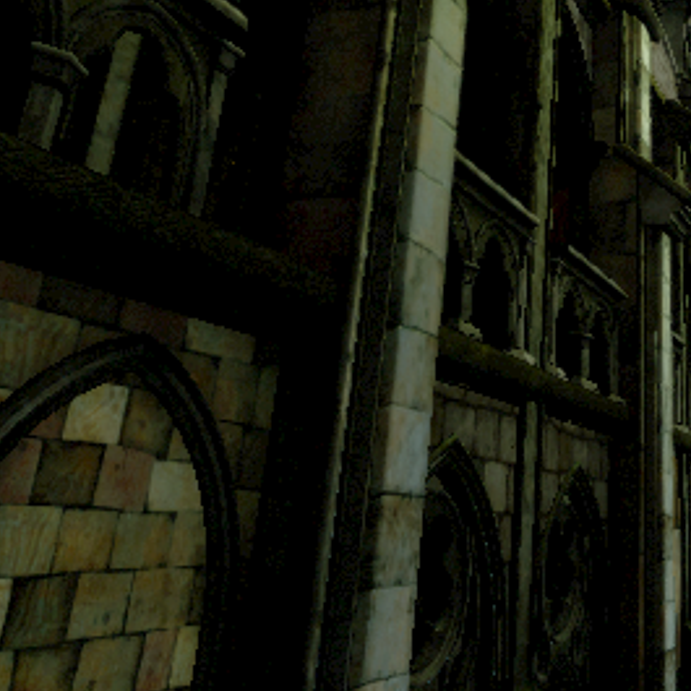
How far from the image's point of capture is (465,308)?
6446 mm

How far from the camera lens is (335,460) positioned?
14.9 ft

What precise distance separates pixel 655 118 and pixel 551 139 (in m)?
6.30

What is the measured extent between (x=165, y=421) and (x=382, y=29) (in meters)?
2.61

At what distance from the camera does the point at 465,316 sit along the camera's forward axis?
644 cm

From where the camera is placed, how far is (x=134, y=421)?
12.9ft

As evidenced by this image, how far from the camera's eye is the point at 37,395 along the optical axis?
11.2 feet

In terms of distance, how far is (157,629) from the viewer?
4.12 m

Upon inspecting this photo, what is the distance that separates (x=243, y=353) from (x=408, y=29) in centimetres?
225

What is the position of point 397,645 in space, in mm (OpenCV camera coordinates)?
(300, 1487, 4744)

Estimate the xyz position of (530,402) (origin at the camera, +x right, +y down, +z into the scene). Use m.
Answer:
(1.67, 0.46, 7.58)

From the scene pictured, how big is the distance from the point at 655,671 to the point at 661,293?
3.97m

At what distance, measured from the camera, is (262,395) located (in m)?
4.63

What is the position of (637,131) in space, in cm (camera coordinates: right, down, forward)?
(381, -277, 1025)

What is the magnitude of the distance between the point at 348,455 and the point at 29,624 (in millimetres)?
1655

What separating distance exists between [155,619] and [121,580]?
295mm

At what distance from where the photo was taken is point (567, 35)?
387 inches

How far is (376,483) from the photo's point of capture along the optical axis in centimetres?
461
